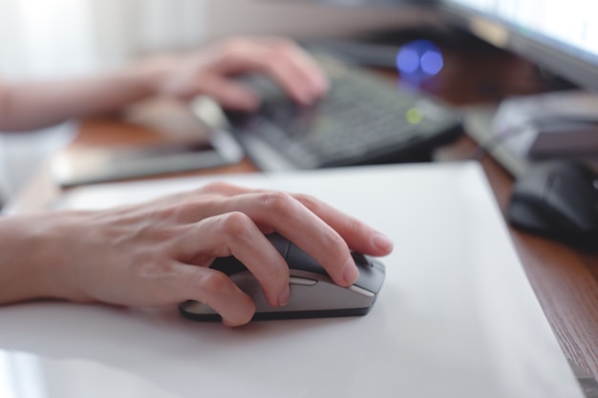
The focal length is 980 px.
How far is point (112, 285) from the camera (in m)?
0.579
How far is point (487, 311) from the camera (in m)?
0.563
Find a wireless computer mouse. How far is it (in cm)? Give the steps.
Pixel: (301, 287)
Edge pixels: (179, 306), (381, 283)
Size in the image = sqrt((381 - 179)**2 + (306 - 283)**2) = 203 px
Real size ~ 11.7 cm
Depth = focal length * real size / size in the image = 980 * 11.7 / 203 = 56.5 cm
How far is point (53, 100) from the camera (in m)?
0.907
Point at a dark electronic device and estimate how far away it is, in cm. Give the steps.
Pixel: (343, 123)
Edge pixels: (232, 125), (459, 119)
Size in the image = sqrt((459 - 232)**2 + (125 - 119)**2) = 227 px
Real size ~ 17.7 cm
Depth = focal length * real size / size in the image = 980 * 17.7 / 227 = 76.4 cm
